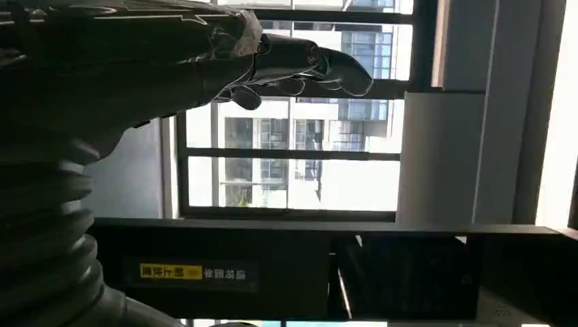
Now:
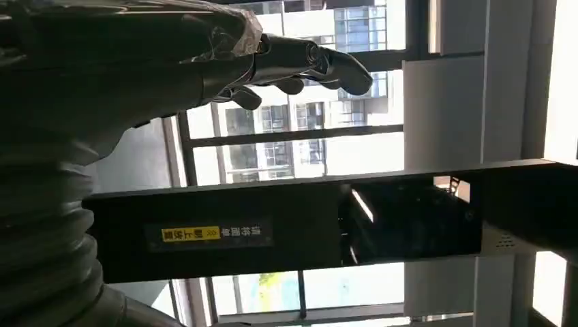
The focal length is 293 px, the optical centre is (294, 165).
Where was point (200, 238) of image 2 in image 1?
[180, 277]
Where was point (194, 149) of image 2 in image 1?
[189, 158]
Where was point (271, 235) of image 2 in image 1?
[257, 281]
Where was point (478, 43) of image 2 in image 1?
[480, 82]
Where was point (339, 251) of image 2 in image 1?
[325, 304]
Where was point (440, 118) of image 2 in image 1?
[438, 152]
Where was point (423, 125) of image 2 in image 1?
[420, 156]
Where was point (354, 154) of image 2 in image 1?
[349, 179]
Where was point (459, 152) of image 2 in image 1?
[453, 187]
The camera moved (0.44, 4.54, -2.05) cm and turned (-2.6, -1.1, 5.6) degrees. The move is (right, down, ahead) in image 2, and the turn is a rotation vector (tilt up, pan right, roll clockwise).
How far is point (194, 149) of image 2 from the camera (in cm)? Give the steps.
Match in image 1: (189, 158)
Lens distortion: small
Without the rotation = (189, 158) rotated by (2.6, 1.1, -5.6) degrees = (194, 155)
Parallax in y = 155 - 149 = 6 px, too small to triangulate
Depth by eye ≈ 255.6 cm
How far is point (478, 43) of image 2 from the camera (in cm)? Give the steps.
Match in image 1: (480, 82)
Lens distortion: small
Without the rotation = (480, 82) rotated by (2.6, 1.1, -5.6) degrees = (481, 48)
Parallax in y = 48 - 43 = 5 px, too small to triangulate
Depth by eye ≈ 211.2 cm
